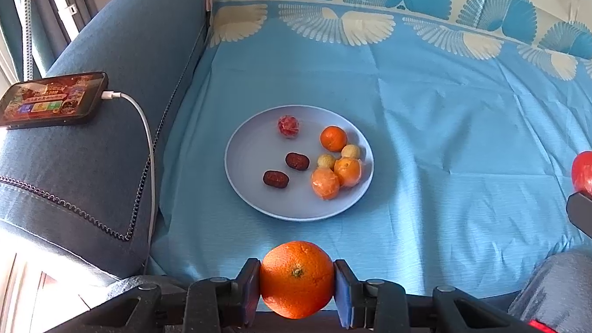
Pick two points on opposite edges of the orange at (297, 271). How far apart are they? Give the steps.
True span ≈ 3.5 cm
Opposite edges: (297, 241), (297, 319)
Span in pixels = 319 − 241 = 78 px
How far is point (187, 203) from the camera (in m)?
0.392
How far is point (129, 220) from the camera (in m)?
0.326
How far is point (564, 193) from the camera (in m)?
0.423
